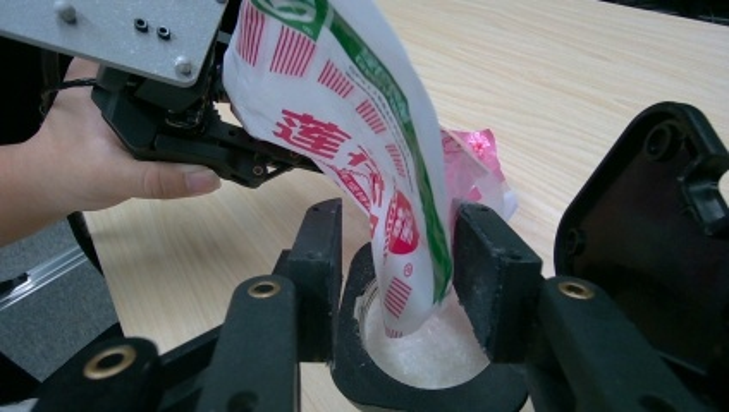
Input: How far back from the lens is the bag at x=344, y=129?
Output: approx. 11.8 cm
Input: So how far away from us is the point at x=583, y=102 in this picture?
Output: approx. 33.4 cm
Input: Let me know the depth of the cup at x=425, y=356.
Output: approx. 21.0 cm
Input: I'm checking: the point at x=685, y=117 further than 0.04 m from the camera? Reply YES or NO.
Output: YES
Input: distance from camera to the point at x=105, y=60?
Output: approx. 11.9 cm
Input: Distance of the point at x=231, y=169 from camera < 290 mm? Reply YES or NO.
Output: YES
